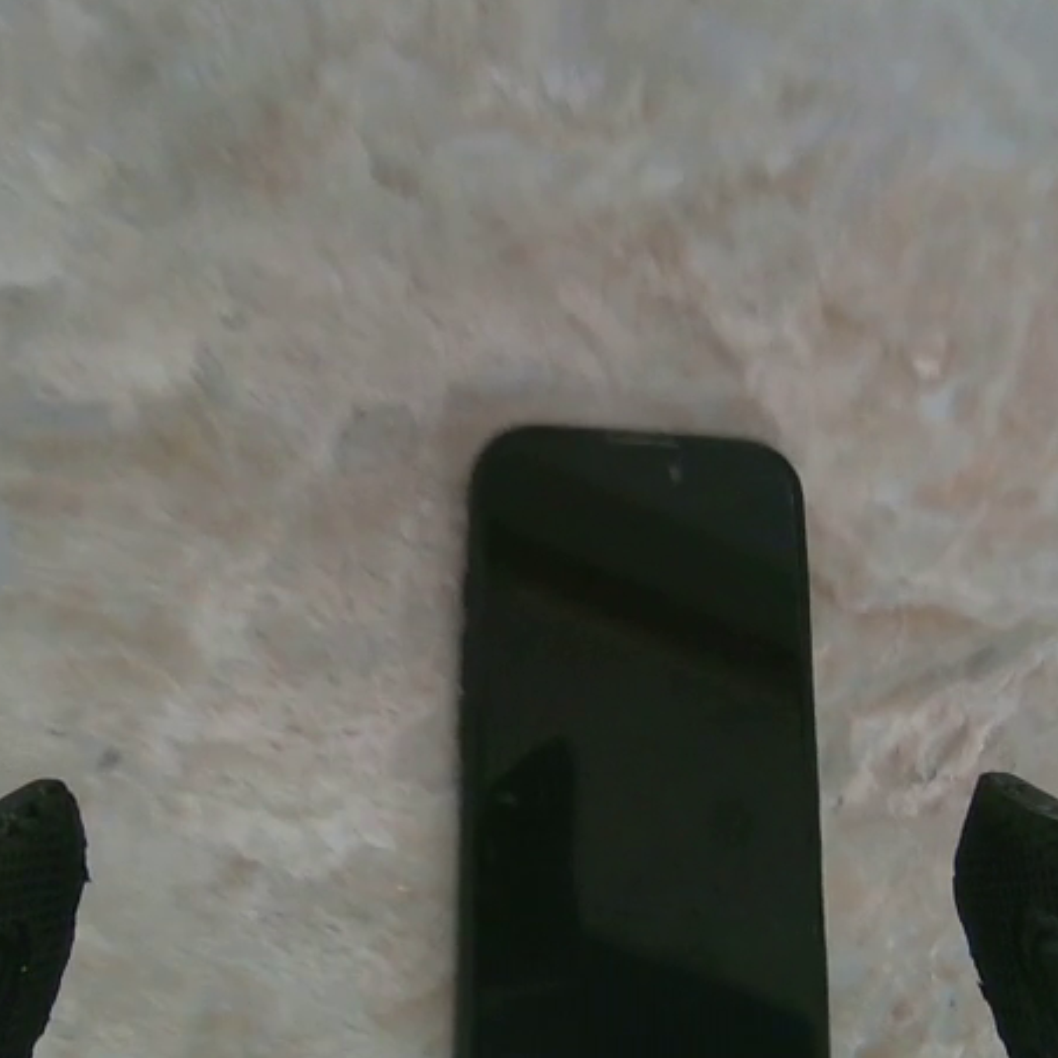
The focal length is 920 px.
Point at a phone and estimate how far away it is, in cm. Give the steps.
Position in the image: (642, 836)
Endpoints: (462, 749), (815, 749)
Apparent size = 815 - 462 = 353 px
Actual size ≈ 7.7 cm
Distance = focal length * actual size / apparent size = 920 * 7.7 / 353 = 20.1 cm
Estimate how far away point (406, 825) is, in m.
0.18
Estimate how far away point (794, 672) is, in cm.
20.0
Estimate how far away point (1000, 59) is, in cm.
26.1
